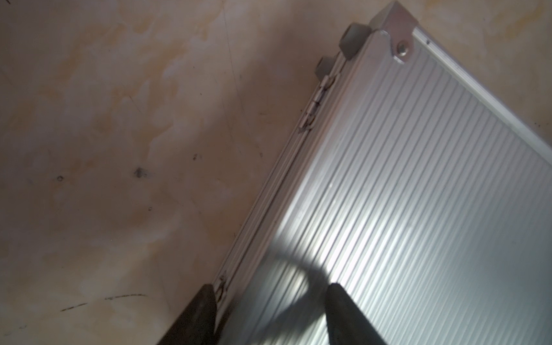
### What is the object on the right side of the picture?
It is a silver metal case with a ridged surface.

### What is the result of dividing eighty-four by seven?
Eighty-four divided by seven is twelve.

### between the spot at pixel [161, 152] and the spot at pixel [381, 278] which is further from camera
The spot at pixel [161, 152] lies farther out.

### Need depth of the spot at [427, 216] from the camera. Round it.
10cm from the camera.

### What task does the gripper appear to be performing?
Handling a metal case

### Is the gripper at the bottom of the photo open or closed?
It is open.

